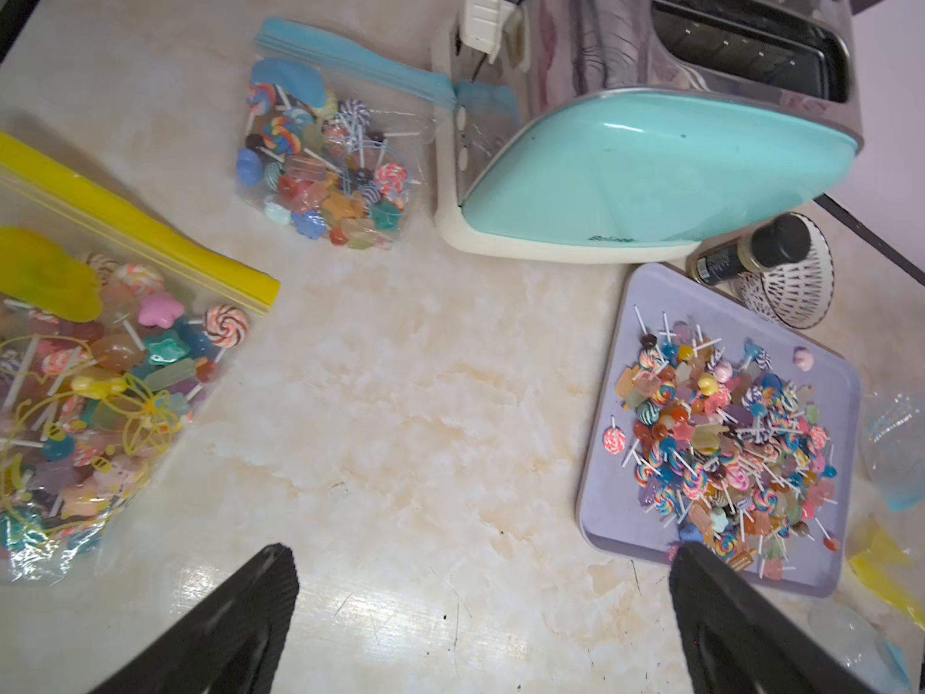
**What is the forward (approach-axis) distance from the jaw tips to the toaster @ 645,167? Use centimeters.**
18.2

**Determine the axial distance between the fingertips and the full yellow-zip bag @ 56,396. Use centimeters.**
12.4

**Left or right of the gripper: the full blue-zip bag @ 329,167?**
left

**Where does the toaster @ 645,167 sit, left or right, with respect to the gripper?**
right

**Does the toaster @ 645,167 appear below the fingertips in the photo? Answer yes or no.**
No.

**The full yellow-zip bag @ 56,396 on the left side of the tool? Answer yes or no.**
Yes.

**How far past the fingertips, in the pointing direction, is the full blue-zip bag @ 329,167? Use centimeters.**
26.6

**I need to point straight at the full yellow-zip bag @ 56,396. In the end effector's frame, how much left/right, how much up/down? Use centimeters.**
left 23.3, down 3.6

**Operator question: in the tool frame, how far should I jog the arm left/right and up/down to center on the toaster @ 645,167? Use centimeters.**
right 9.5, up 7.0

